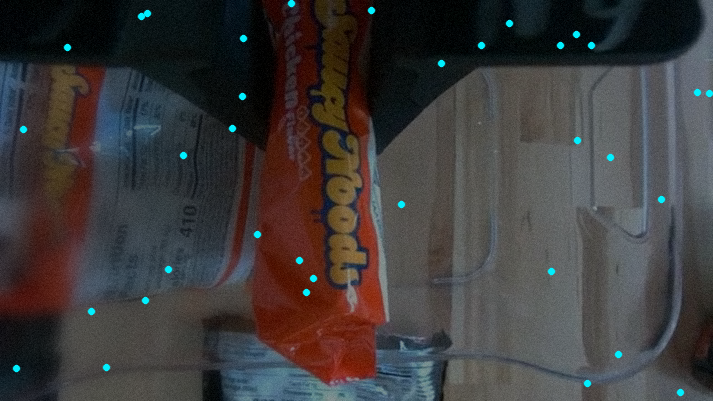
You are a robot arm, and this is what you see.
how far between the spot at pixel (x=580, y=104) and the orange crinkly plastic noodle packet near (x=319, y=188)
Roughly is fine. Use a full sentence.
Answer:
The segment joining the spot at pixel (x=580, y=104) and the orange crinkly plastic noodle packet near (x=319, y=188) has a length of 9 inches.
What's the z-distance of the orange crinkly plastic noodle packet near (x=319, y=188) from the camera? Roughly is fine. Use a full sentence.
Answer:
The camera sees the orange crinkly plastic noodle packet near (x=319, y=188) at a depth of 3 inches.
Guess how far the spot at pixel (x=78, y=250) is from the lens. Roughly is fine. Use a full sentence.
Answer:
In this image, the depth of the spot at pixel (x=78, y=250) is roughly 4 inches.
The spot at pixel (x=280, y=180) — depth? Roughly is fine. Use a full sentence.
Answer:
The range from the camera to the spot at pixel (x=280, y=180) is 3 inches.
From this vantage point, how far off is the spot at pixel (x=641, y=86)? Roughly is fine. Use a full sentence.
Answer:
The camera's distance to the spot at pixel (x=641, y=86) comes out to 9 inches.
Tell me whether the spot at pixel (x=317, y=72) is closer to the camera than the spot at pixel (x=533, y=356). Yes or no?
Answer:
yes
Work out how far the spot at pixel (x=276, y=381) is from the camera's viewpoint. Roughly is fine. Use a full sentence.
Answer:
The spot at pixel (x=276, y=381) appears at a camera distance of 8 inches.
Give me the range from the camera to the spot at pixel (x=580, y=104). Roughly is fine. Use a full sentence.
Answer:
The range from the camera to the spot at pixel (x=580, y=104) is 9 inches.
